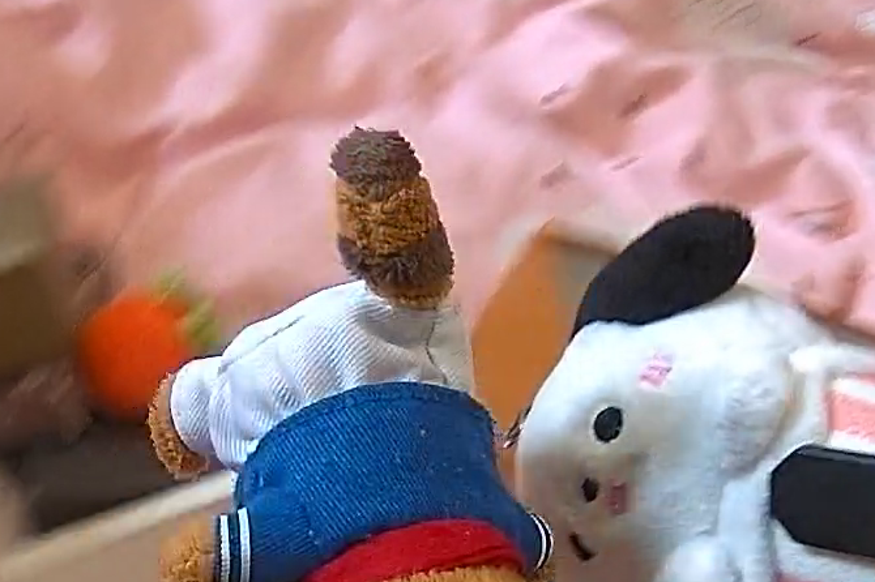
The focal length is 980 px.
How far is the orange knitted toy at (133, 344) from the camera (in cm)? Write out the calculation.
Real size ≈ 4.7 cm
Opposite edges: (90, 398), (176, 293)
Size in the image = √((176 − 90)² + (398 − 293)²) = 136 px
Distance = focal length × real size ÷ size in the image = 980 × 4.7 ÷ 136 = 33.9 cm
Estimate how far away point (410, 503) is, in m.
0.146
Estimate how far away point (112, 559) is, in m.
0.280
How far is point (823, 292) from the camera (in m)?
0.591
